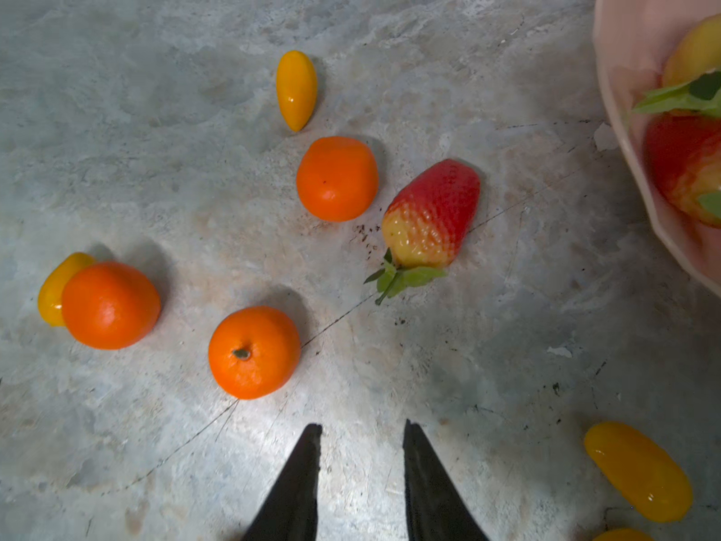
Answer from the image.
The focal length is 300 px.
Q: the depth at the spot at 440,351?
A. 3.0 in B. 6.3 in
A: B.
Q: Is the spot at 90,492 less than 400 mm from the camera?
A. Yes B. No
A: A.
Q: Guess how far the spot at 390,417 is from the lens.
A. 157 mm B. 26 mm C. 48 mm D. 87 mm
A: A.
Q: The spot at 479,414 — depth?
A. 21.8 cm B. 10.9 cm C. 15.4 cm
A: C.
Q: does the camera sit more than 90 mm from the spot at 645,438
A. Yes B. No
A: A.
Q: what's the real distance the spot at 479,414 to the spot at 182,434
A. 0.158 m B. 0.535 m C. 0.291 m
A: A.
